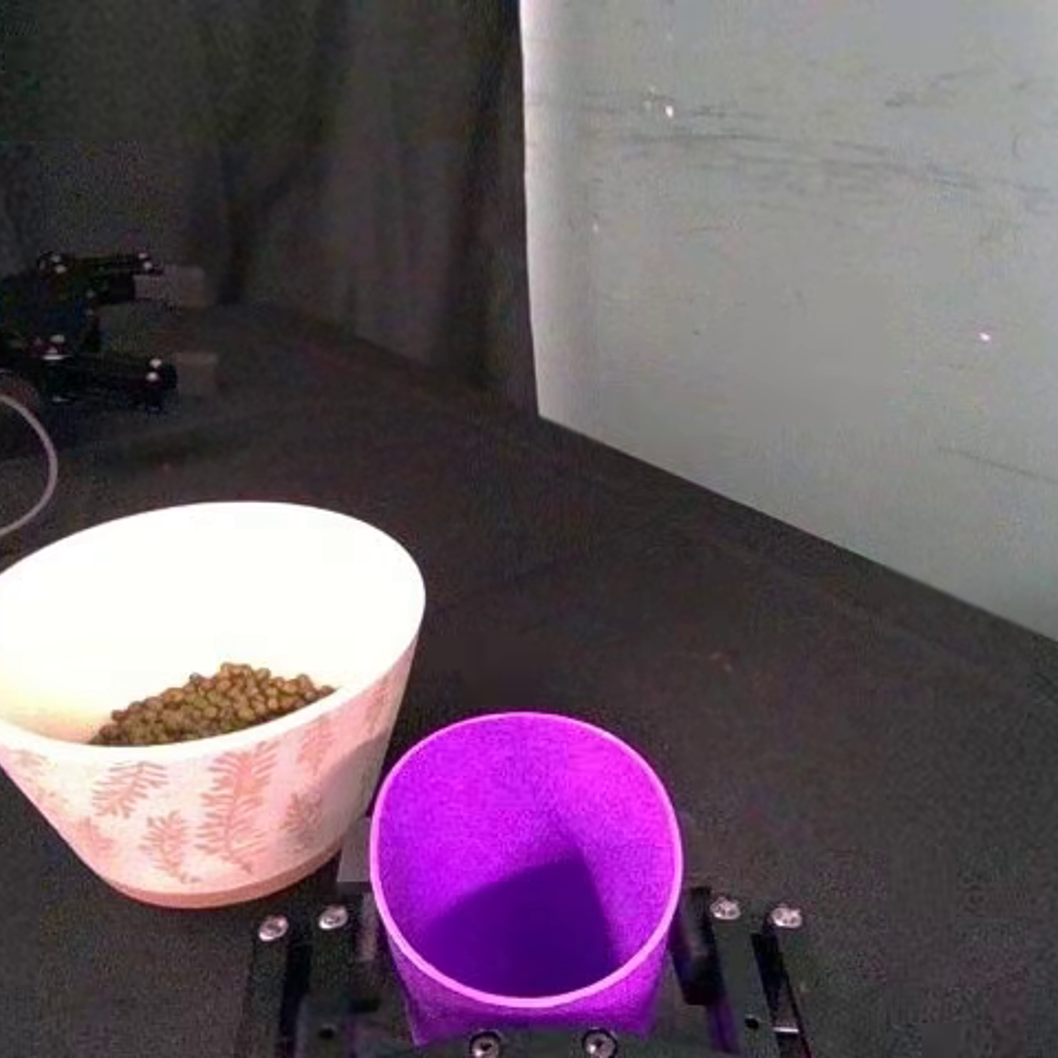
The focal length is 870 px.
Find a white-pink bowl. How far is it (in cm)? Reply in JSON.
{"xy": [232, 803], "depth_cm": 21.2}
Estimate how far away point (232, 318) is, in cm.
85.1
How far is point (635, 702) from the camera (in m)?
0.332
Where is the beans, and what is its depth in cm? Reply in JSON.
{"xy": [210, 704], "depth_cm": 30.1}
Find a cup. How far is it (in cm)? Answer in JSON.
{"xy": [525, 884], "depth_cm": 16.8}
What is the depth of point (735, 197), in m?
0.754
